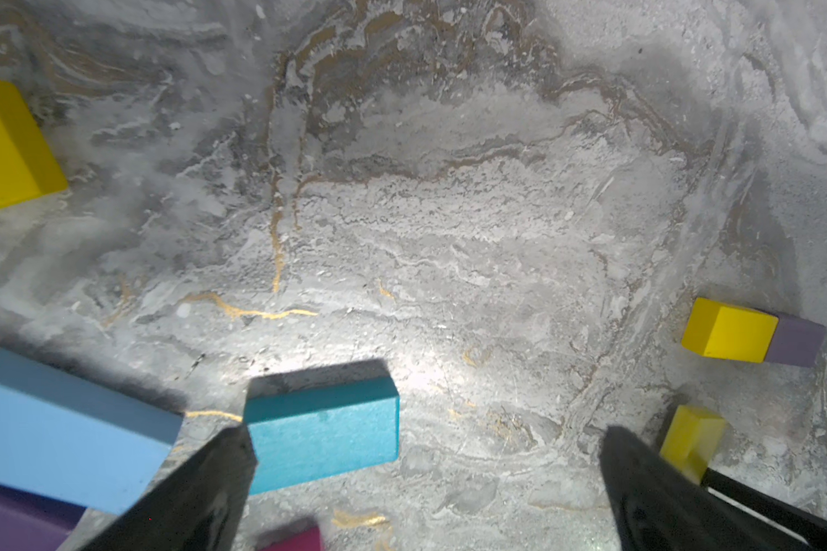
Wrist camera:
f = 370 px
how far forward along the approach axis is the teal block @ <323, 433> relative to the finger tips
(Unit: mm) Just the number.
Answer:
35
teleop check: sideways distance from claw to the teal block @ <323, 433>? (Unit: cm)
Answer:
4.0 left
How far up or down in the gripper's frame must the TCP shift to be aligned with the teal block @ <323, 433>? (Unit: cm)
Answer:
3.9 down
